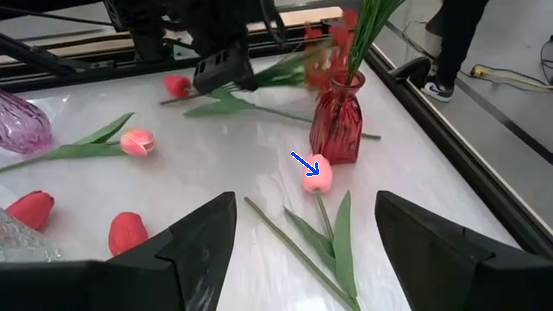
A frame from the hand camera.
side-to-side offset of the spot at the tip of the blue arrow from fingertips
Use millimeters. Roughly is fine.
30 mm to the right
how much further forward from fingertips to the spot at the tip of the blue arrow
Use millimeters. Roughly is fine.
Roughly 188 mm
